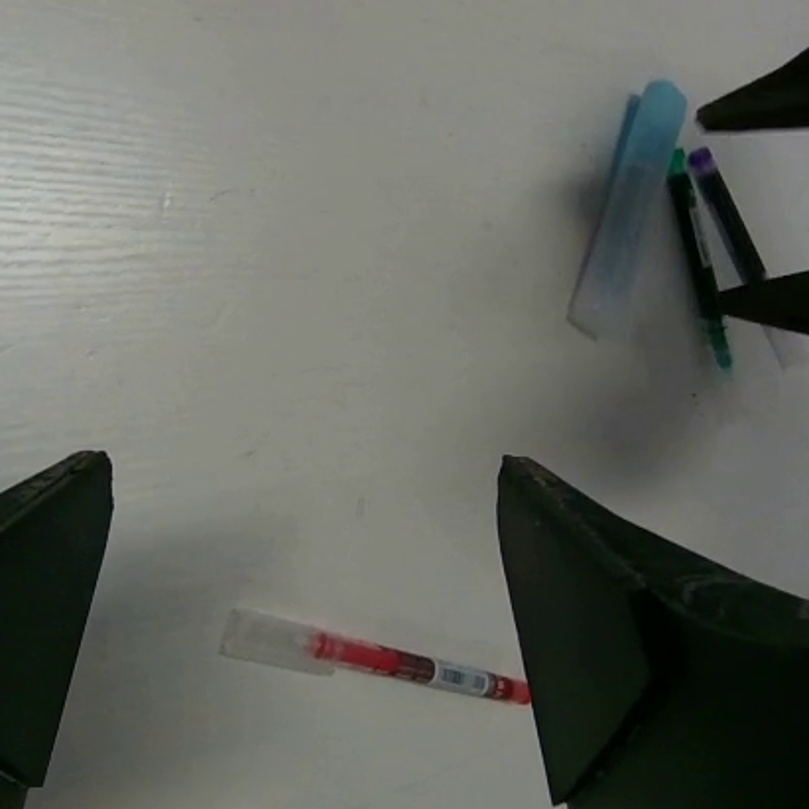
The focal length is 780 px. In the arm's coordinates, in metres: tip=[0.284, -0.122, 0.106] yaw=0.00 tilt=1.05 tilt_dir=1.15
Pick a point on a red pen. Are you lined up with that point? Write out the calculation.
Red pen: pixel (373, 656)
Spot straight below the gripper: (126, 450)
Error right in the picture ≈ 0.088 m
Error up in the picture ≈ -0.075 m
Picture right, in the arm's axes = (cos(yaw), sin(yaw)) = (cos(0.00), sin(0.00)) = (1.000, 0.000)
Picture up, in the arm's axes = (-sin(yaw), cos(yaw)) = (0.000, 1.000)
Move = error right × picture right + error up × picture up = 0.088 × (1.000, 0.000) + (-0.075) × (0.000, 1.000) = (0.088, -0.075) m
Target = tip + move = (0.284, -0.122) + (0.088, -0.075) = (0.372, -0.197) m
Length of the move = √(0.088² + (-0.075)²) = 0.116 m
Lined up (within 0.02 m)? 0.116 ≥ 0.02, so no
